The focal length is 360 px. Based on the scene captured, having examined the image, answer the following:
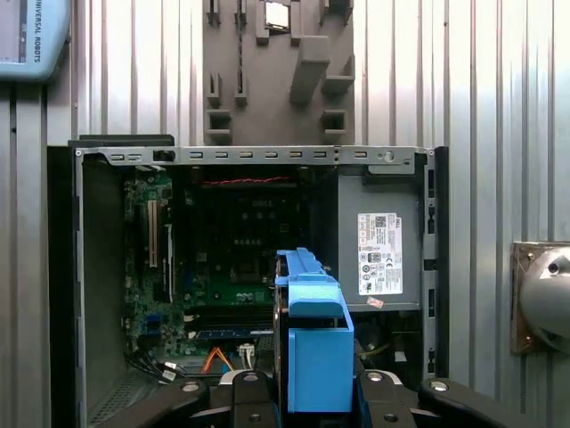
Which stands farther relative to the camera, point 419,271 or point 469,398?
point 419,271

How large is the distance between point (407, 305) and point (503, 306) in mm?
270

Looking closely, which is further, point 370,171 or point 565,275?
point 565,275

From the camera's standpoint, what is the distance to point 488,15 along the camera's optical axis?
50.7cm

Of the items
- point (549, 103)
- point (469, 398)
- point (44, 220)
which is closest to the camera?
point (469, 398)

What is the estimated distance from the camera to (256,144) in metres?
0.481

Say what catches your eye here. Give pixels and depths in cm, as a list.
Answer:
- blue carrier (314, 347): 10.7 cm

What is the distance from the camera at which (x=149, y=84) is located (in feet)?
1.570

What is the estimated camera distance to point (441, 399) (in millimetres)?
100

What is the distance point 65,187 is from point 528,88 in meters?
0.608

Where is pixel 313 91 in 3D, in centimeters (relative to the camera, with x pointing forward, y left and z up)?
(45.1, -4.0, 16.2)

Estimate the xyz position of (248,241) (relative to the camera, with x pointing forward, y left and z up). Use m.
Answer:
(0.463, 0.046, -0.030)

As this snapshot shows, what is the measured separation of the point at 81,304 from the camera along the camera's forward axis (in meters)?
0.311

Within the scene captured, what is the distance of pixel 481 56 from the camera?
507 mm

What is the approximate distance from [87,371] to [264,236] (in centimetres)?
24.3

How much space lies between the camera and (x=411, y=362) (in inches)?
13.45

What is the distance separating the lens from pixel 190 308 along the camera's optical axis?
462 millimetres

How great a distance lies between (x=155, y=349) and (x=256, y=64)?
0.402 m
